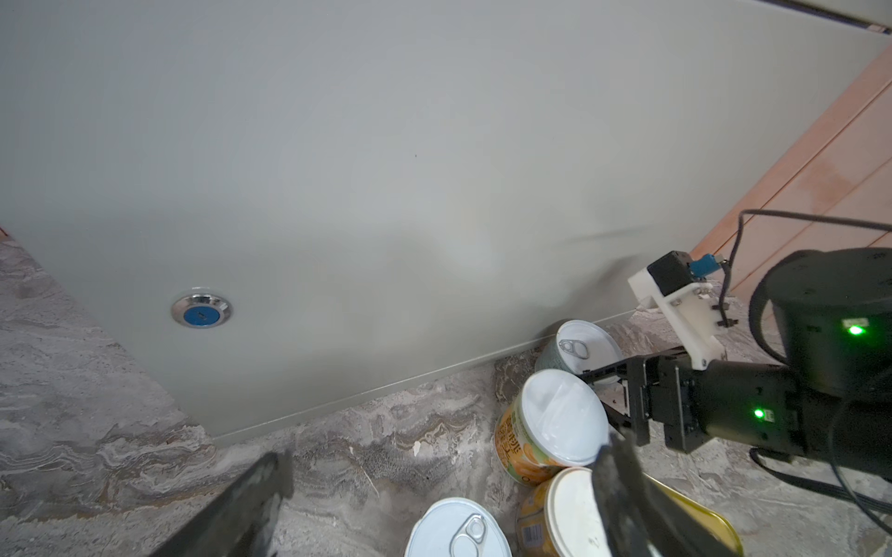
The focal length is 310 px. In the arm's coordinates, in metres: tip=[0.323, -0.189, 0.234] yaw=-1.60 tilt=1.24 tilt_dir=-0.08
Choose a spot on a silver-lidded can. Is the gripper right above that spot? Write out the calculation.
Silver-lidded can: pixel (579, 344)
Going straight down, the gripper lands: below the image
Offset right in the image ≈ 0.189 m
Offset up in the image ≈ 0.171 m
Image right, in the arm's axes = (cos(yaw), sin(yaw)) = (cos(-1.60), sin(-1.60)) = (-0.029, -1.000)
Image up, in the arm's axes = (-sin(yaw), cos(yaw)) = (1.000, -0.029)
Move = offset right * image right + offset up * image up = 0.189 * (-0.029, -1.000) + 0.171 * (1.000, -0.029) = (0.166, -0.194) m
Goal = tip + move = (0.323, -0.189) + (0.166, -0.194) = (0.489, -0.383) m
Length of the move = sqrt(0.166^2 + (-0.194)^2) = 0.255 m
Lined up (within 0.02 m)? 0.255 >= 0.02, so no
